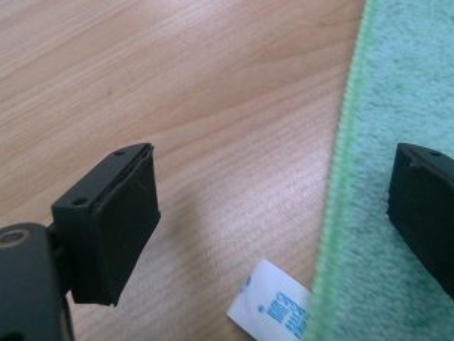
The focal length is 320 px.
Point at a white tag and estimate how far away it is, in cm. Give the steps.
Position in the image: (267, 311)
Opposite edges: (243, 287), (304, 330)
Size in pixels = sqrt((304 - 243)^2 + (330 - 287)^2) = 75 px
Physical size: about 2.2 cm
Distance from the camera = focal length * physical size / size in pixels = 320 * 2.2 / 75 = 9.4 cm
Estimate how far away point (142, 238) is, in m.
0.09
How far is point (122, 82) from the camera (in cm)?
13.6
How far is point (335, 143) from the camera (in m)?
0.12
